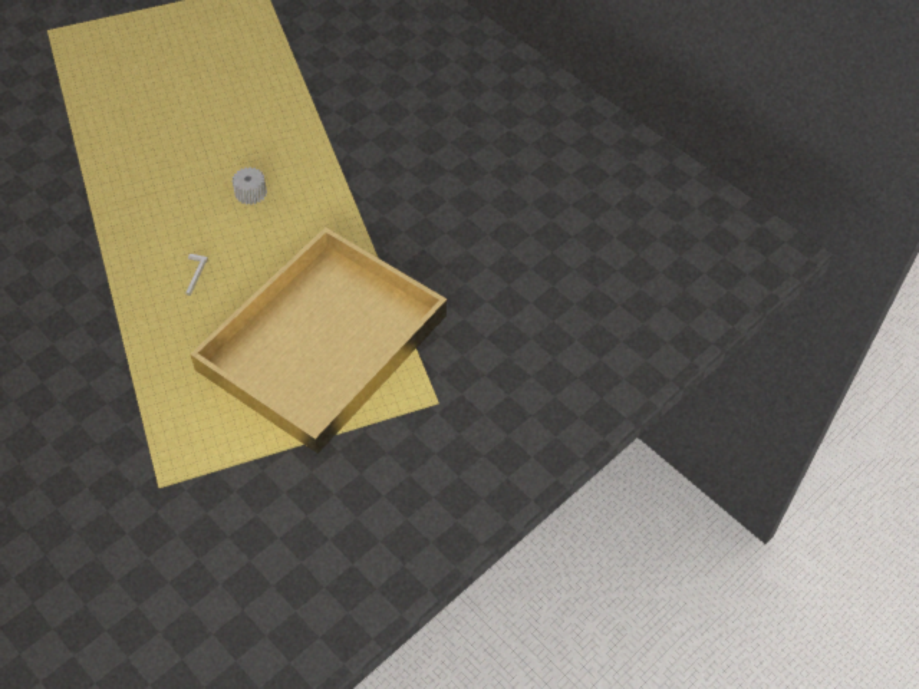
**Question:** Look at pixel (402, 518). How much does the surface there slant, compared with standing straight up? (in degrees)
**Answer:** 90 deg

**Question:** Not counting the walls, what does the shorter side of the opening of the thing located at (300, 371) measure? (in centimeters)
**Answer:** 12 centimetres

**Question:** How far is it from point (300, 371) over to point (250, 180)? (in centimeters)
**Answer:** 20 centimetres

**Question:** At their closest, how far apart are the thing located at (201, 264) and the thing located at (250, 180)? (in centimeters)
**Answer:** 7 centimetres

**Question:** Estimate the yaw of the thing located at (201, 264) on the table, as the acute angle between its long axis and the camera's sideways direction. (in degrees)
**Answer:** 77 deg

